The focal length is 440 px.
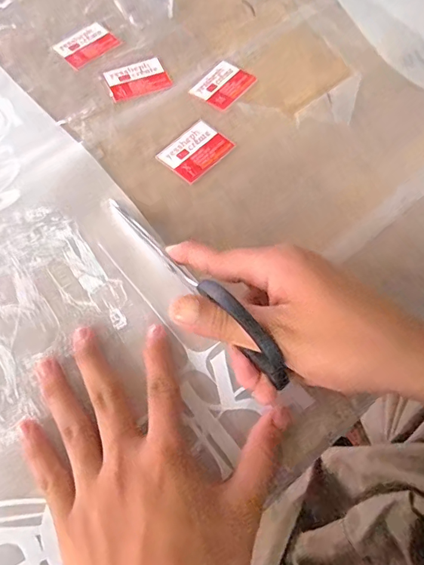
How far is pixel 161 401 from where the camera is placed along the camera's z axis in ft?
0.83

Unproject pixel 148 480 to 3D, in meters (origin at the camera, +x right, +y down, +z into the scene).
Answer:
(-0.031, 0.098, 0.219)

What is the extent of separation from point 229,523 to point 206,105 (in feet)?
1.02

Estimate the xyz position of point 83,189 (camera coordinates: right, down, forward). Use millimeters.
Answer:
(-96, -70, 332)

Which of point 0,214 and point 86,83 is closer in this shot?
point 0,214

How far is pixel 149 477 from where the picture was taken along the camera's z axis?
22.0 cm

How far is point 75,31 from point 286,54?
0.20 meters

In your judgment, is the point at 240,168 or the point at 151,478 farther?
the point at 240,168

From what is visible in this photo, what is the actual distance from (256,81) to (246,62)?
0.03 meters

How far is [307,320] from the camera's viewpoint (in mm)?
215

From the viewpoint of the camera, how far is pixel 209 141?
0.36 meters

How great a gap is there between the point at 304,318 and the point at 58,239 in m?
0.19

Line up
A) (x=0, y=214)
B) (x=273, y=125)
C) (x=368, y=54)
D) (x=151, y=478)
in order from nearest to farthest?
(x=151, y=478)
(x=0, y=214)
(x=273, y=125)
(x=368, y=54)

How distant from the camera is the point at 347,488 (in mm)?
462

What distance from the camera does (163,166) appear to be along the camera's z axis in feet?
1.14

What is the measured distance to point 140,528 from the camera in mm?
209

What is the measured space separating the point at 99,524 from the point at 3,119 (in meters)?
0.31

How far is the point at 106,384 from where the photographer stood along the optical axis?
262 millimetres

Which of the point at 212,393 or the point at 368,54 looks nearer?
the point at 212,393

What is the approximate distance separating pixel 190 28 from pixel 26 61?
15.3cm

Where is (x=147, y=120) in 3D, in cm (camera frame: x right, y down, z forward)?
(-5.3, -13.4, 36.6)

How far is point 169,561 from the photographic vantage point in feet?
0.66

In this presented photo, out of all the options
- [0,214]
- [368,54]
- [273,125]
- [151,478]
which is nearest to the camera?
[151,478]
